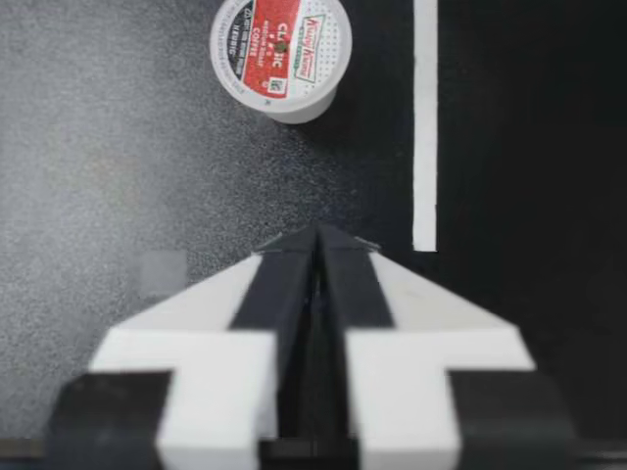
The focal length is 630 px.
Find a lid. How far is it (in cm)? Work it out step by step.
Location: (279, 51)
Edges: (212, 56), (349, 56)
Apparent size = 349 - 212 = 137 px
True size: about 4.8 cm
Depth = focal length * true size / apparent size = 630 * 4.8 / 137 = 22.1 cm
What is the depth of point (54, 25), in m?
0.262
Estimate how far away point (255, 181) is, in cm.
25.2
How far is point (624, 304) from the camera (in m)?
0.239
